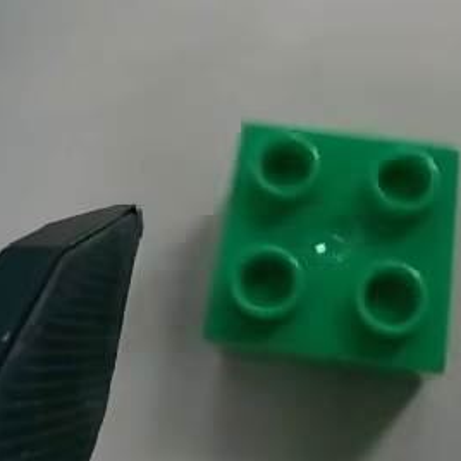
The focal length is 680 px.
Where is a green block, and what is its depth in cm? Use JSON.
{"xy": [336, 248], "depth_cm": 9.4}
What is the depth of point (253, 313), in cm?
9.0
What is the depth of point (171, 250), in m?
0.11
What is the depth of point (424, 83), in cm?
12.2
